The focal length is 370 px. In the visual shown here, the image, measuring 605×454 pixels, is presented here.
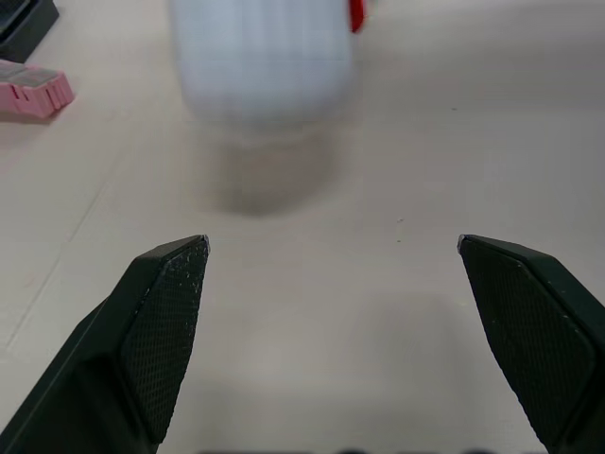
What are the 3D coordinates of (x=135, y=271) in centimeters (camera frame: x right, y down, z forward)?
(-3.3, 0.9, 7.2)

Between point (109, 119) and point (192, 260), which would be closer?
point (192, 260)

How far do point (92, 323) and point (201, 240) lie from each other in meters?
0.041

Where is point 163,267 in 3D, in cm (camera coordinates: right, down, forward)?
(-2.8, 0.8, 7.3)

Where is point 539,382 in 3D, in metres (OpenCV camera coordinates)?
(0.044, 0.029, 0.069)

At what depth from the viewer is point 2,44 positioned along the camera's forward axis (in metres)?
0.287

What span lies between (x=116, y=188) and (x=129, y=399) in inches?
6.76

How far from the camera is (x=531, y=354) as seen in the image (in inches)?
2.82

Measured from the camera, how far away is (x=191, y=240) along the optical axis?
3.70 inches

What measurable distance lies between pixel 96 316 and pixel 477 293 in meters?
0.085

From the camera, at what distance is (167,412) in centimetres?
7.2

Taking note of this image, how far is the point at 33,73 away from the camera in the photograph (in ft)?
0.811

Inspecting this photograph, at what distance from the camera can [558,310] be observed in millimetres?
64

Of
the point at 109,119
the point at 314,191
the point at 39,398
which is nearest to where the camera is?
the point at 39,398

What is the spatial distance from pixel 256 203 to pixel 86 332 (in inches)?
4.78

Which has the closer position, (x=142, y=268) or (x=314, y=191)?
(x=142, y=268)

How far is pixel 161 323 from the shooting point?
0.070 metres

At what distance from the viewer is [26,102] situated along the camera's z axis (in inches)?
9.55

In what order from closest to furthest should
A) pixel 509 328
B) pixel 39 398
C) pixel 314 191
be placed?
pixel 39 398 < pixel 509 328 < pixel 314 191

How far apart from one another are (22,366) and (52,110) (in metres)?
0.176

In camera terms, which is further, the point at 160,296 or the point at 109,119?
the point at 109,119

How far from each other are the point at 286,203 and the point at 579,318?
0.128 m

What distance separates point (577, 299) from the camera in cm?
6.4
